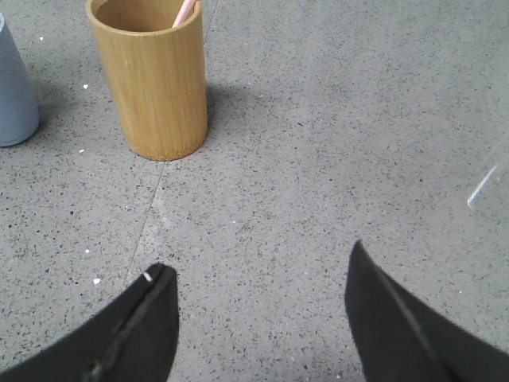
Prompt: In terms of the image's left and right, which way does the bamboo holder at (153,60) go to reach the blue cup?
Response: left

Prompt: Down or up in the image: which way moves the gripper away from the blue cup?
Response: down

